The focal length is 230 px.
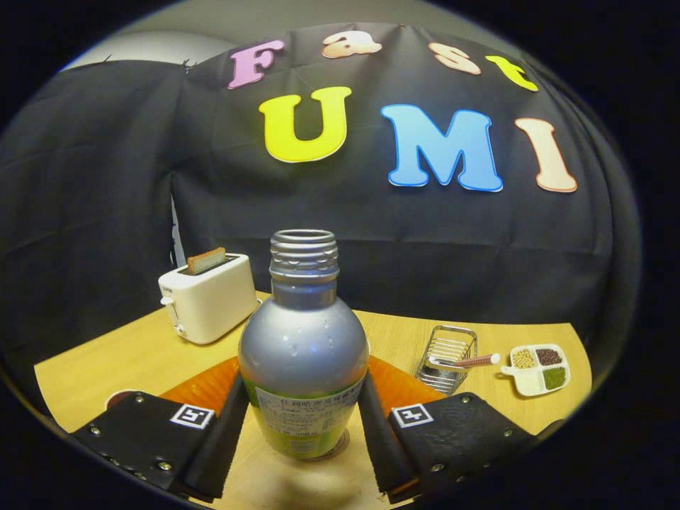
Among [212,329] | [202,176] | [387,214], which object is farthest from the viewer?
[202,176]

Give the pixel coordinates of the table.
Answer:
(131, 354)

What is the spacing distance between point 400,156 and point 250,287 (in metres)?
0.552

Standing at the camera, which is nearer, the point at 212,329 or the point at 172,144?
the point at 212,329

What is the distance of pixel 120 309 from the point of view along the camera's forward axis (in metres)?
0.621

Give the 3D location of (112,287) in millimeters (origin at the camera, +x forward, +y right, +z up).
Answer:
(596, -916, -142)

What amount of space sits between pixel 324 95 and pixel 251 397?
82.1 cm

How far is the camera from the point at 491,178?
505 millimetres

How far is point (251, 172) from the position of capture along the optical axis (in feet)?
2.274

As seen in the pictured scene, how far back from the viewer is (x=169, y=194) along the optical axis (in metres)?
0.839

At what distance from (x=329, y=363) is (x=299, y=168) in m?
0.673

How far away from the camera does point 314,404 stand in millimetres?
83

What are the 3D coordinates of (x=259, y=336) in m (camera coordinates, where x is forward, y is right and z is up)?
(0.089, -0.033, -0.040)

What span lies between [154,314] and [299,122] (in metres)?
0.801

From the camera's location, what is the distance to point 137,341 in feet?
1.149

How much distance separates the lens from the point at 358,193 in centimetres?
62.0

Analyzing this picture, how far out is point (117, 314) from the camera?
0.603 meters

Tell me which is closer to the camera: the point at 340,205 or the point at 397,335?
the point at 397,335
